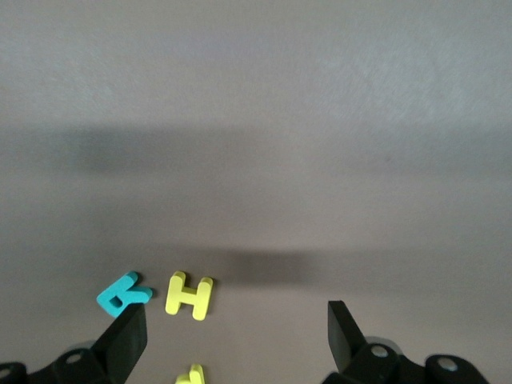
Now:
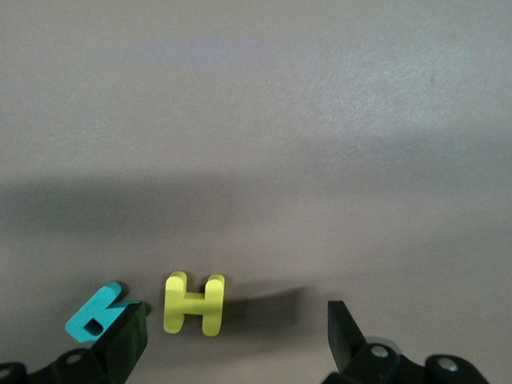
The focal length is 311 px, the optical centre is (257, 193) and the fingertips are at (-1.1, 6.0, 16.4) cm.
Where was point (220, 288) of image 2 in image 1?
[208, 289]
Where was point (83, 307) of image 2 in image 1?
[110, 287]
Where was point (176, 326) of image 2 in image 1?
[174, 309]
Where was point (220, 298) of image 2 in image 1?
[207, 295]
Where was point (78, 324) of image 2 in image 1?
[106, 298]
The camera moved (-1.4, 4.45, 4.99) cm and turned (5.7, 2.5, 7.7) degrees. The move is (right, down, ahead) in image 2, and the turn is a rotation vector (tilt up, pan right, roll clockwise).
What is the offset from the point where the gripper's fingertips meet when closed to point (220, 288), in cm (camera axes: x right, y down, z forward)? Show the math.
Match in image 1: (208, 289)
Lens distortion: small
Without the rotation = (208, 289) rotated by (-5.7, -2.5, -7.7) degrees = (208, 332)
Disparity in y = 332 - 288 = 44 px
Pixels from centre = 332 - 193 = 139 px
Depth = (focal length * move down - pixels from centre * move ahead) / disparity = (311 * 4.45 - 139 * 4.99) / 44 = (1383.95 - 693.61) / 44 = 690.34 / 44 = 15.7 cm
Right of the camera = (x - centre x) * depth / focal length = (220 - 257) * 15.7 / 311 = -1.9 cm
Down from the camera = (y - centre y) * depth / focal length = (288 - 193) * 15.7 / 311 = 4.8 cm
Offset = (right, down, depth) - fingertips = (-1.9, 4.8, 15.7) - (-1.1, 6.0, 16.4) = (-0.8, -1.2, -0.7) cm
Between the fingers? maybe
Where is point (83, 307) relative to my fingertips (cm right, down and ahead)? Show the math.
Match in image 1: (110, 287)
Lens distortion: small
Without the rotation = (110, 287) rotated by (-5.7, -2.5, -7.7) degrees = (104, 346)
Disparity in y = 346 - 307 = 39 px
Pixels from centre = 346 - 193 = 153 px
Depth = (focal length * move down - pixels from centre * move ahead) / disparity = (311 * 4.45 - 153 * 4.99) / 39 = (1383.95 - 763.47) / 39 = 620.48 / 39 = 15.9 cm
Right of the camera: about -9.1 cm
Down from the camera: about 5.9 cm
Offset = (right, down, depth) - fingertips = (-9.1, 5.9, 15.9) - (-1.1, 6.0, 16.4) = (-8.0, -0.1, -0.5) cm
Between the fingers? no
